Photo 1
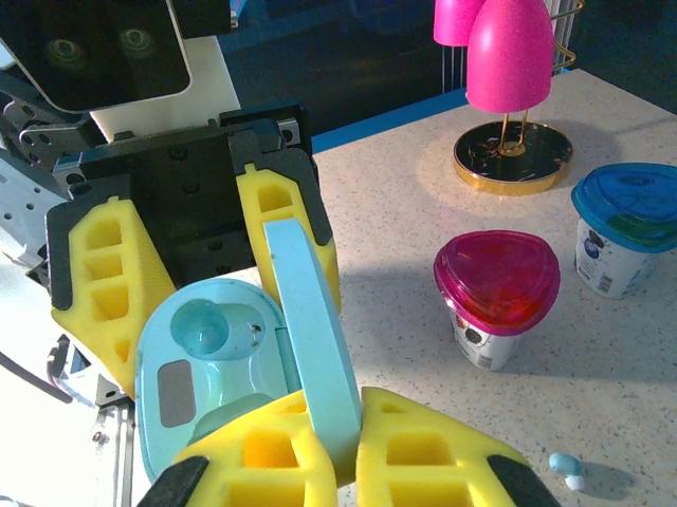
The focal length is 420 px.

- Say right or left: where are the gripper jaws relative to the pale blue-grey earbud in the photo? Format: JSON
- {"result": "left"}
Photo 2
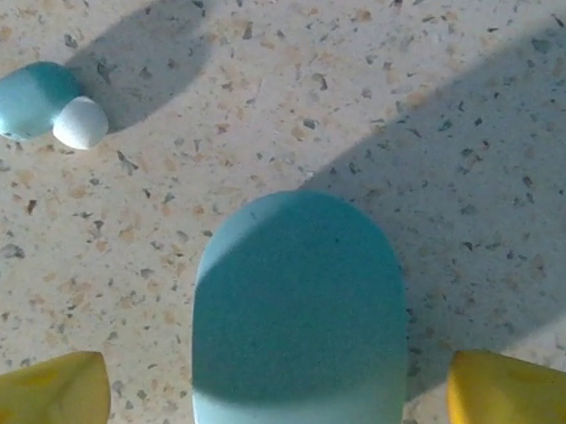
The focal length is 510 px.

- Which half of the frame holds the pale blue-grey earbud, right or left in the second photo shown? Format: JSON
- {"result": "left"}
